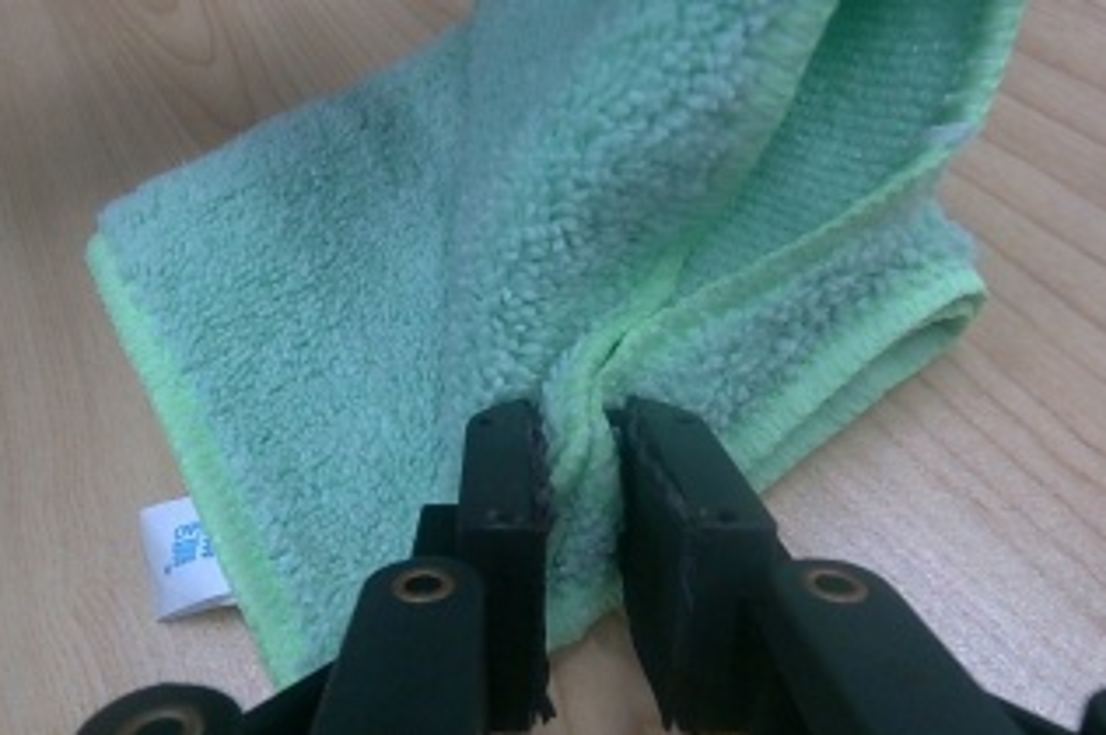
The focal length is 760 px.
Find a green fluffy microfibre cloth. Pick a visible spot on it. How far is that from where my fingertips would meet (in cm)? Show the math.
Where the fingertips would meet: pixel (573, 463), depth ≈ 11.2 cm
Green fluffy microfibre cloth: pixel (474, 229), depth ≈ 10.8 cm
Forward = object depth - fingertip depth = 10.8 - 11.2 = -0.4 cm
Right of the fingertips ≈ -1.4 cm
Down from the fingertips ≈ -3.4 cm
Straight-line distance = √(forward² + right² + down²) = √((-0.4)² + (-1.4)² + (-3.4)²) = 3.7 cm
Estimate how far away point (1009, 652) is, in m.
0.100
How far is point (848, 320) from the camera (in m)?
0.097
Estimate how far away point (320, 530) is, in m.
0.112
